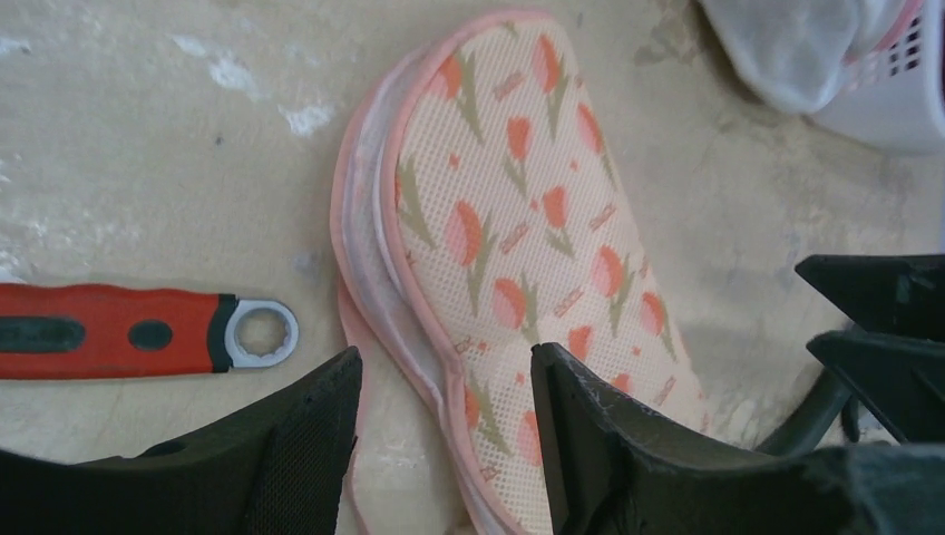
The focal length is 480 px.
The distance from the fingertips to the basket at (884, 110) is 0.436 meters.
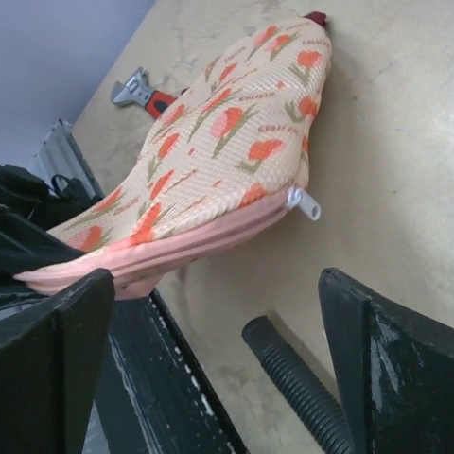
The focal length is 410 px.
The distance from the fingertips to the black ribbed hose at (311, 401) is 0.140 meters.
